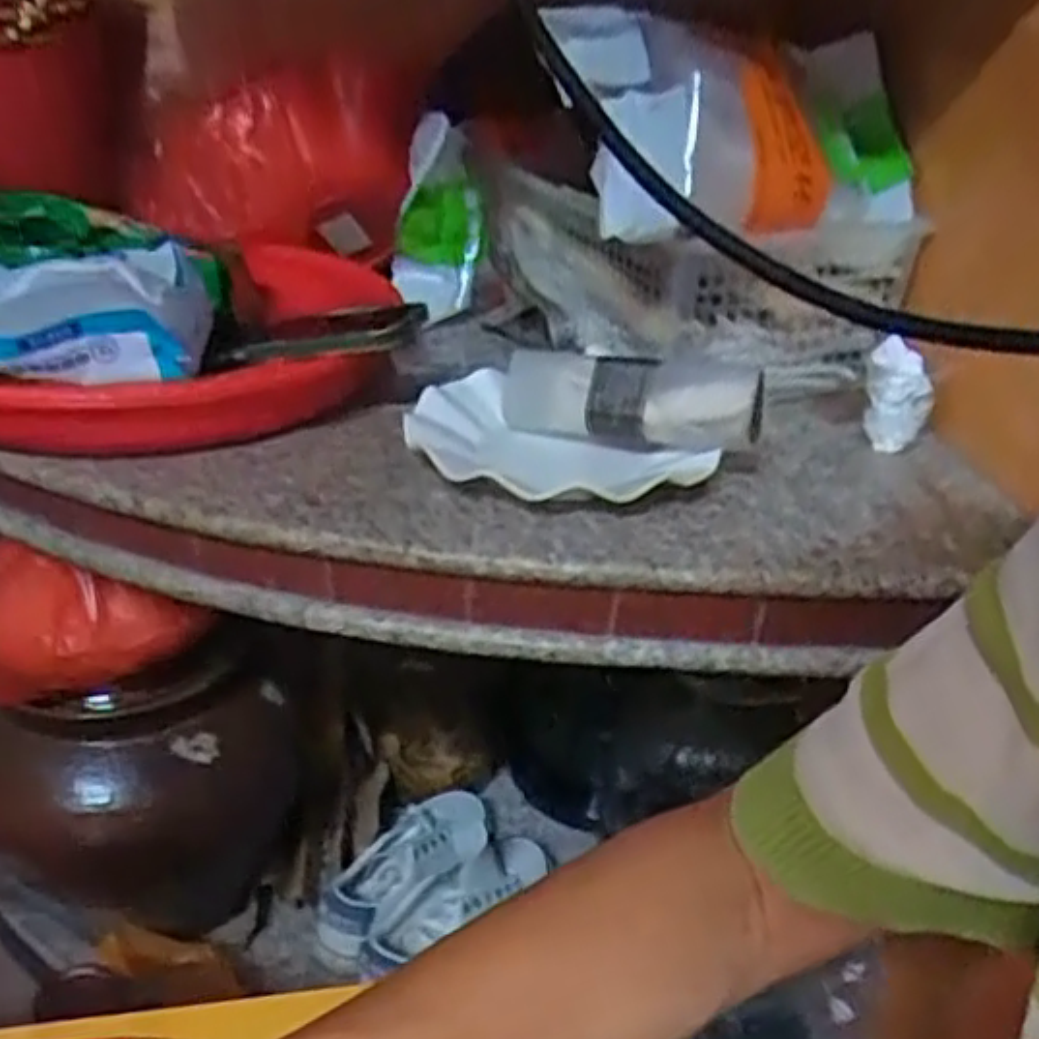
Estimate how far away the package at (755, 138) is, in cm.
68.3
